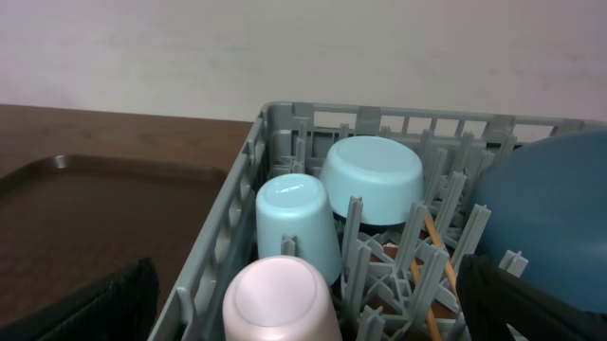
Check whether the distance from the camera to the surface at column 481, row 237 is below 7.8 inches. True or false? False
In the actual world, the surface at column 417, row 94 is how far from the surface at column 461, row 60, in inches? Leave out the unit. 3.5
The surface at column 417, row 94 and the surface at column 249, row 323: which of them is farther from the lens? surface at column 417, row 94
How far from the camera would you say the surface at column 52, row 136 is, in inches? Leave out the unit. 21.1
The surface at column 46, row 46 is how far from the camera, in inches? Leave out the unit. 23.3
